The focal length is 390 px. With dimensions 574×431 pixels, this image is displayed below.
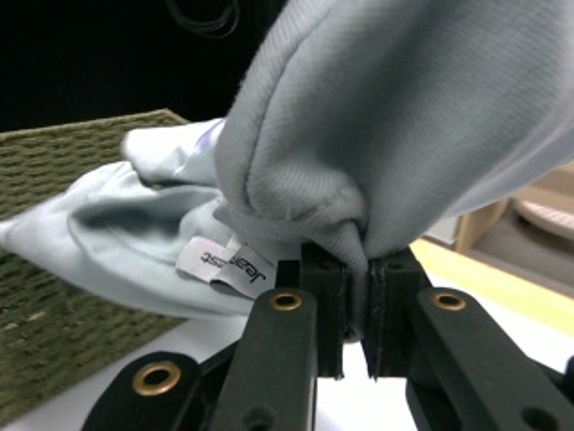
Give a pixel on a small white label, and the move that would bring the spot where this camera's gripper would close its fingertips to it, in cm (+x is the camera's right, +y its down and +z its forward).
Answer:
(225,263), offset (-3.6, 0.9, 2.0)

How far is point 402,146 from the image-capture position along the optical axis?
7.5cm

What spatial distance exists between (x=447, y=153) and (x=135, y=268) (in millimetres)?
130

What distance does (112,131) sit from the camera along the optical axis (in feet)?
1.58

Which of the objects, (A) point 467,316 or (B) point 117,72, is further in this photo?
(B) point 117,72

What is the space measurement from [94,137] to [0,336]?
0.28m

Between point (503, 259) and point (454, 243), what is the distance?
0.23 m

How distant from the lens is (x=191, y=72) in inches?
54.08

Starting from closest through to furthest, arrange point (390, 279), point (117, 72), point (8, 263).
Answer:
point (390, 279) → point (8, 263) → point (117, 72)

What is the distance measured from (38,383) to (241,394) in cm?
28.0

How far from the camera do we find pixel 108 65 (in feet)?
3.85

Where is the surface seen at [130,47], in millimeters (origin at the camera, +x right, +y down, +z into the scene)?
(-471, -506, 1201)

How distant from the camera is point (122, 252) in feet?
0.54

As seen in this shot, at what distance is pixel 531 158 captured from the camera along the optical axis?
0.08m

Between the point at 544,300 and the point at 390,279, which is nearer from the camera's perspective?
the point at 390,279

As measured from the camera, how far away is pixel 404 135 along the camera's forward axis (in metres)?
0.07

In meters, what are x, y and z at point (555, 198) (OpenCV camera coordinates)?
(0.874, -0.055, 1.210)

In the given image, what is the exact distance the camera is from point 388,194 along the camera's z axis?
0.266 ft
